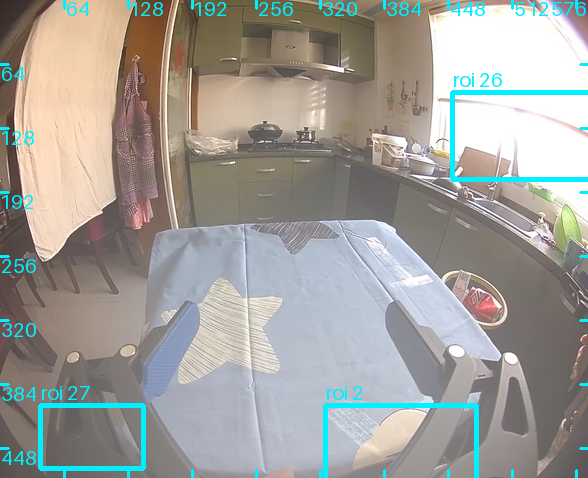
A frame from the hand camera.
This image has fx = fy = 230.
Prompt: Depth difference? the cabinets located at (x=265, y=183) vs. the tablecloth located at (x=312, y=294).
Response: 1490 millimeters.

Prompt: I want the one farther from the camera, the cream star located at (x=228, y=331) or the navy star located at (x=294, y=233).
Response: The navy star.

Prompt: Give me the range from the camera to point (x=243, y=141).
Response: 2136 millimeters.

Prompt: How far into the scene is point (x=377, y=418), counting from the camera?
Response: 193 millimeters.

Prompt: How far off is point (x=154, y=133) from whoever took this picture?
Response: 1004 millimeters.

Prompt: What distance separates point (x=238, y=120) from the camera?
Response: 2030 millimeters.

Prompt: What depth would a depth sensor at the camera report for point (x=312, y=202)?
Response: 2093 millimeters.

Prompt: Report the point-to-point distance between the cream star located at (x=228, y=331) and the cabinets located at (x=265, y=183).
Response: 1701 millimeters.

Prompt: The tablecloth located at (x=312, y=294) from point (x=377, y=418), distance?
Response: 249 millimeters.

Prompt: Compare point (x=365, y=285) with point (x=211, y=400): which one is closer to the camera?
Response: Point (x=211, y=400).

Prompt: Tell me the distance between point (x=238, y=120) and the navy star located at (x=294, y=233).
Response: 1955 millimeters.

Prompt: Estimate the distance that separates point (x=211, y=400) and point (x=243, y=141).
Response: 2313 millimeters.

